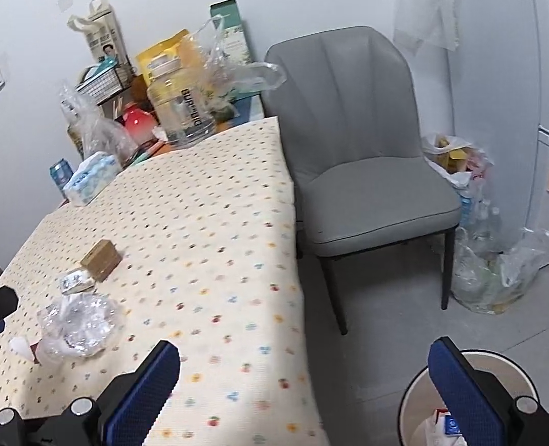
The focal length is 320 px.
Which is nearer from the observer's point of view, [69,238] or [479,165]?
[69,238]

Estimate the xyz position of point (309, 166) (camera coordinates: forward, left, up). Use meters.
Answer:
(1.022, -0.113, 0.188)

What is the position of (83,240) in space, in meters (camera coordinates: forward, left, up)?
(0.481, 0.337, -0.023)

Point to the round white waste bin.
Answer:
[410, 412]

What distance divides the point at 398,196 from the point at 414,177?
0.110m

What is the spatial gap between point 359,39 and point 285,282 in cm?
95.4

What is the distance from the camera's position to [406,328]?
3.106 ft

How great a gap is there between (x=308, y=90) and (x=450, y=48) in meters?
0.514

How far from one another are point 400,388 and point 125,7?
158.2 centimetres

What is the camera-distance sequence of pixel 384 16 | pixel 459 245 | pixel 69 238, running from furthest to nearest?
pixel 384 16
pixel 459 245
pixel 69 238

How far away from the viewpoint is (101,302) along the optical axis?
277mm

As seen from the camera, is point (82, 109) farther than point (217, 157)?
Yes

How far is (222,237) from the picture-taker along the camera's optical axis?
0.338 m

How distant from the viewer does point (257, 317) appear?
0.770 feet

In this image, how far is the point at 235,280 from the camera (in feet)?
0.904

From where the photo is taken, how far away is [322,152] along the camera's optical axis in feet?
3.366

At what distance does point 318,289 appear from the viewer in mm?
1218

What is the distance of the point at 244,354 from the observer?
0.684 ft
